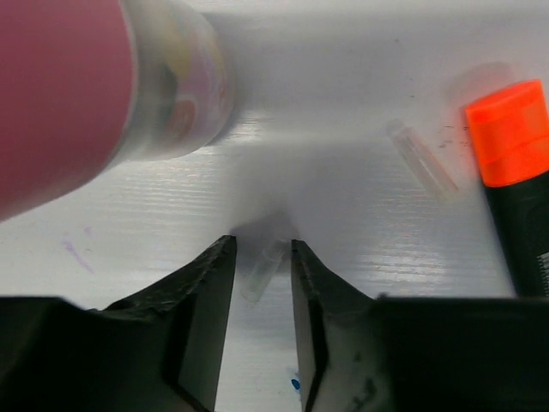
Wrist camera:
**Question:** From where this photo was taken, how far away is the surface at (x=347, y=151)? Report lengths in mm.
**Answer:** Roughly 139 millimetres from the viewpoint.

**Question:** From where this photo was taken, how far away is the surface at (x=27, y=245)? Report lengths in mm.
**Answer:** Roughly 156 millimetres from the viewpoint.

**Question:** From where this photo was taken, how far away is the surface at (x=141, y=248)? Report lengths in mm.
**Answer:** Roughly 155 millimetres from the viewpoint.

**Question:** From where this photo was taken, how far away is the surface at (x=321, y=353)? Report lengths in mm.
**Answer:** Roughly 60 millimetres from the viewpoint.

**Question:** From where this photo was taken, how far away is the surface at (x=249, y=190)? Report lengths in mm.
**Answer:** Roughly 145 millimetres from the viewpoint.

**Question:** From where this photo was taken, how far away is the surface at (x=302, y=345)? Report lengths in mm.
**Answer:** Roughly 97 millimetres from the viewpoint.

